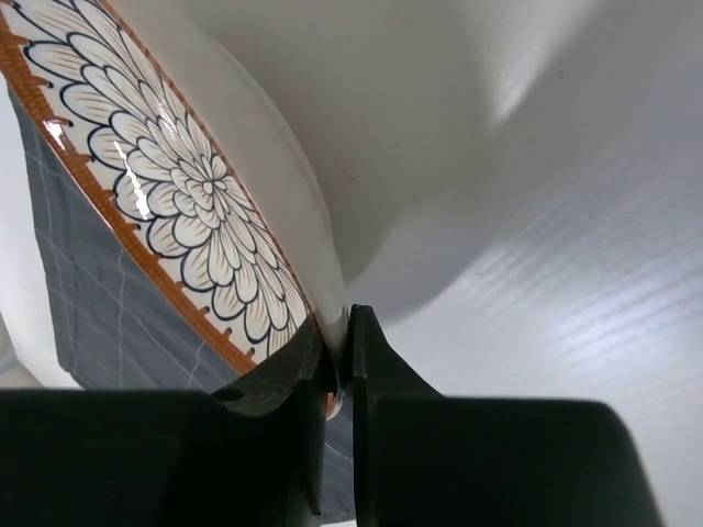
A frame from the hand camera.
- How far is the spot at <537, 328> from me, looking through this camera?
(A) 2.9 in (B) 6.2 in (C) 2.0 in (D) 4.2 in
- B
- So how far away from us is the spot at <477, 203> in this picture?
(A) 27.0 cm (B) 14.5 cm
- B
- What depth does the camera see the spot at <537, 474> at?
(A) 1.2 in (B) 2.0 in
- A
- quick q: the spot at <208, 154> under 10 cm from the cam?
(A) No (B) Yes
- A
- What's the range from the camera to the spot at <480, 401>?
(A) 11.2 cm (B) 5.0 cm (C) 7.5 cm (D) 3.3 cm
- D
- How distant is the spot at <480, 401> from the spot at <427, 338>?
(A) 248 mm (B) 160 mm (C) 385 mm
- B
